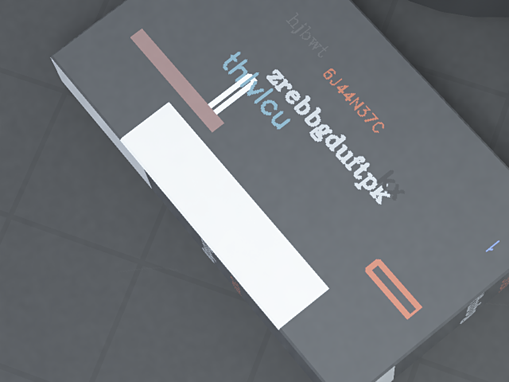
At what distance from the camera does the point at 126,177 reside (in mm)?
507

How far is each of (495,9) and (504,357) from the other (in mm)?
121

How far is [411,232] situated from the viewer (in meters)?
0.470

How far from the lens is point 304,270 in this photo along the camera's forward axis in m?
0.468

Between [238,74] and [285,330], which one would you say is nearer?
[285,330]

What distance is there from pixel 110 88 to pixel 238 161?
0.169 ft

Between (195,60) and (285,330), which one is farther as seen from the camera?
(195,60)

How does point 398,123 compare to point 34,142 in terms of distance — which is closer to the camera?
point 398,123

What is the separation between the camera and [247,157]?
1.582ft

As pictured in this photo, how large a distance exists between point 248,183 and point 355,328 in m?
0.060

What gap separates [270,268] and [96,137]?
0.086 m

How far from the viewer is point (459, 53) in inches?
20.23

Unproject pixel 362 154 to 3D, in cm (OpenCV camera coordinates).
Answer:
(3.5, -1.2, 48.0)

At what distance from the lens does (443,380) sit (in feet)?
1.564

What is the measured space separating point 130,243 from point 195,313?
3.3cm

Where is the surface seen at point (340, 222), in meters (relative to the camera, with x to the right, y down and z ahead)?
(0.028, 0.010, 0.473)

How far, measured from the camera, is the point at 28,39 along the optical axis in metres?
0.527

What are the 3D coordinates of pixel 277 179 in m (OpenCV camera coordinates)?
(0.007, -0.004, 0.479)

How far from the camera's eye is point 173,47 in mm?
497

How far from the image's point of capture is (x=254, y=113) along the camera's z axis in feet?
1.598
